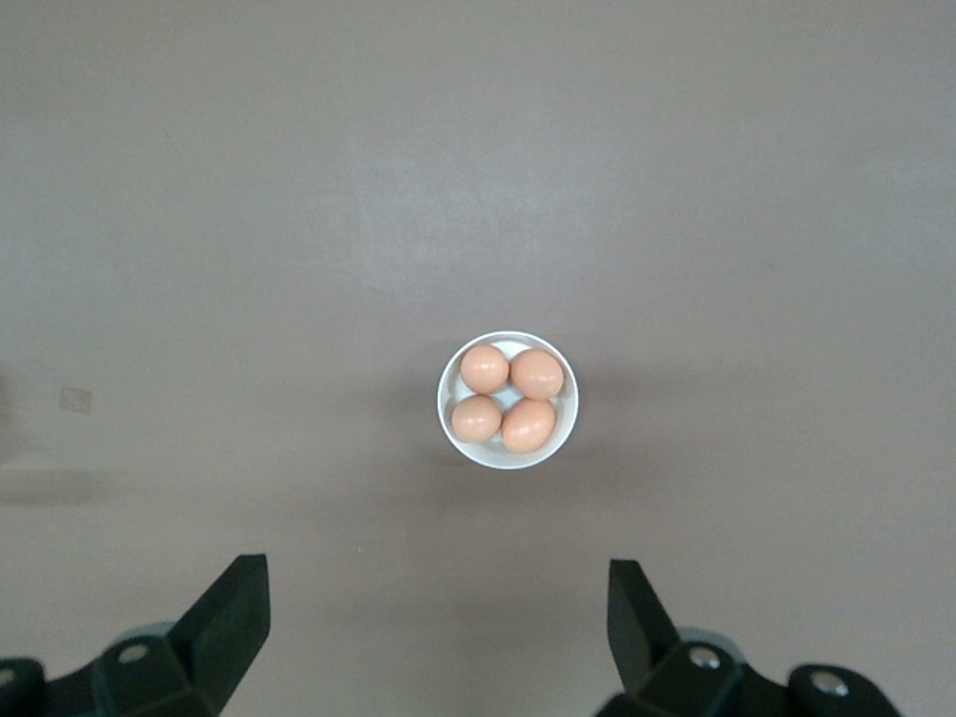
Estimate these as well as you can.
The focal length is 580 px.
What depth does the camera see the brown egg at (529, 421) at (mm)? 491 mm
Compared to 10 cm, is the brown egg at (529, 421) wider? No
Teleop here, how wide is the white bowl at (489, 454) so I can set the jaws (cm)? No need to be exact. 12 cm
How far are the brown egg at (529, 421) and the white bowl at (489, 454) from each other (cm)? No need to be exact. 5 cm
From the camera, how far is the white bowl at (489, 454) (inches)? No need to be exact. 20 in
